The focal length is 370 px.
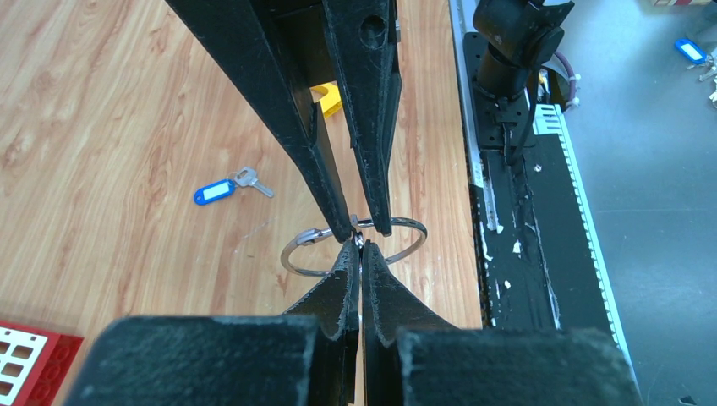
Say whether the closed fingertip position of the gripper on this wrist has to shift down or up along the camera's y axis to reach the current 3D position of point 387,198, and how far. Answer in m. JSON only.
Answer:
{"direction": "up", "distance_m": 0.021}

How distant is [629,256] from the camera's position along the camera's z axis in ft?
1.29

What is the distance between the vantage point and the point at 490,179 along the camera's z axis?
0.43 m

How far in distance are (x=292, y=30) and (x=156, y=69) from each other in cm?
47.1

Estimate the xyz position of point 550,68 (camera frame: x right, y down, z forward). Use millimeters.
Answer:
(262, -195, 512)

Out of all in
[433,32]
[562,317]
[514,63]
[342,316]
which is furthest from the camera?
[433,32]

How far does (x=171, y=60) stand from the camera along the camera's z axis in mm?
511

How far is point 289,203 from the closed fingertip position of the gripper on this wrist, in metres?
0.28

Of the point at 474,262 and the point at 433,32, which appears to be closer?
the point at 474,262

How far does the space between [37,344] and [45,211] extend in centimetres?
16.5

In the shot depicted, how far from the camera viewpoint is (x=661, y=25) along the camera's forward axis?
54.8cm

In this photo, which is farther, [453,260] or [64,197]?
[64,197]

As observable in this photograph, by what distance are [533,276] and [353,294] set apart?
0.35 meters

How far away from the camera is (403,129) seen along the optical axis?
0.46 m

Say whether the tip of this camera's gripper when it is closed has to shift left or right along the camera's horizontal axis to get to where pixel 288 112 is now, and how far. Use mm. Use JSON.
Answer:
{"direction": "left", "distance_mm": 24}

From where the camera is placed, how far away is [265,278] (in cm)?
38.0

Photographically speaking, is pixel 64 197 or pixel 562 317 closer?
pixel 562 317

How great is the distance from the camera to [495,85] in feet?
1.49

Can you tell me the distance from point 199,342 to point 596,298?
43.0cm

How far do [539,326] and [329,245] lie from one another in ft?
0.75

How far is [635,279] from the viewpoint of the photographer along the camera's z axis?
38.1 centimetres

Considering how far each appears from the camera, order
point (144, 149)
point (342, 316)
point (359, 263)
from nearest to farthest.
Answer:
point (342, 316) < point (359, 263) < point (144, 149)

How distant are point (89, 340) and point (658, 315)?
56.6 centimetres

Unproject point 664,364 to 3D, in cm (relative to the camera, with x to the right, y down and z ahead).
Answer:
(28.7, 15.1, 34.6)

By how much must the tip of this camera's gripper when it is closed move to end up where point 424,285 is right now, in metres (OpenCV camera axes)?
(0.063, 0.065, 0.229)

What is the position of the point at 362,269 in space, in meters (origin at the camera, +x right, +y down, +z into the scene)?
(-0.001, 0.020, 0.115)

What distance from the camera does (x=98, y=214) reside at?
1.340ft
